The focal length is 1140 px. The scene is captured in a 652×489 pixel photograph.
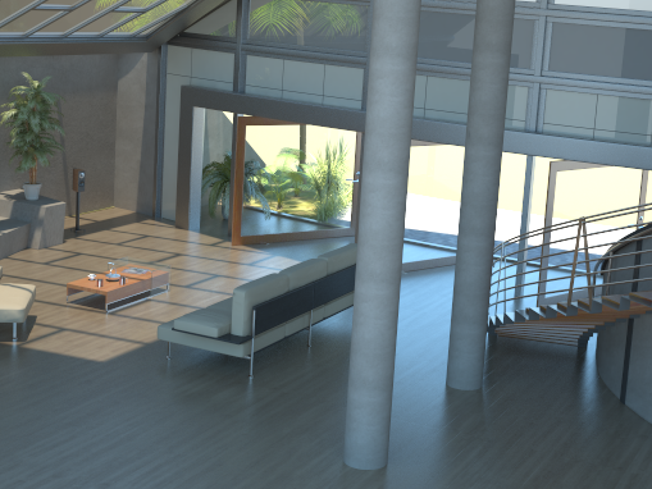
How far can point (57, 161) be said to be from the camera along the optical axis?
60.2 ft

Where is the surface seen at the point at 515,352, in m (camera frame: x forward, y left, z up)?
(12.99, -2.18, -1.24)

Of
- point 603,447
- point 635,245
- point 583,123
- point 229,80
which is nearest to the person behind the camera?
point 603,447

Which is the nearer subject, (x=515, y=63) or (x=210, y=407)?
(x=210, y=407)

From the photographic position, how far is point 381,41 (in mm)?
8916

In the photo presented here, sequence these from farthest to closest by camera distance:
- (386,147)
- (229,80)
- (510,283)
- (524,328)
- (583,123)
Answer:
(229,80) > (510,283) > (583,123) > (524,328) > (386,147)

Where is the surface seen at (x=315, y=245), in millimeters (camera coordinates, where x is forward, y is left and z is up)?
(17796, 152, -6)

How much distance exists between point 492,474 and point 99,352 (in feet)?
15.4

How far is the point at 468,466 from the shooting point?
9.83m

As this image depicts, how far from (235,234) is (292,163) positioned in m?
1.43

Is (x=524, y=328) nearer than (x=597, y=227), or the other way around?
(x=524, y=328)

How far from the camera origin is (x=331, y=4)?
16323mm

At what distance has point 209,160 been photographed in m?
20.3

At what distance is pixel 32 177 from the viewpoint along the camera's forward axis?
16.9 meters

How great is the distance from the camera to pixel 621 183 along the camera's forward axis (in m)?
15.5

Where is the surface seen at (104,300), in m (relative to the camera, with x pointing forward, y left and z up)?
(14.24, 2.69, -0.67)

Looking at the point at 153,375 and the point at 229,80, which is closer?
the point at 153,375

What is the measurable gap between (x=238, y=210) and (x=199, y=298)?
10.2 feet

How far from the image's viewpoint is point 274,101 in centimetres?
1682

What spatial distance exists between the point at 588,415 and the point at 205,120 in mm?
10716

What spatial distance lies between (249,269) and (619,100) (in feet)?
18.4

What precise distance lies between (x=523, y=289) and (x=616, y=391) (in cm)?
393

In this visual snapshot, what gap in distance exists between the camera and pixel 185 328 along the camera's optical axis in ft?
38.5
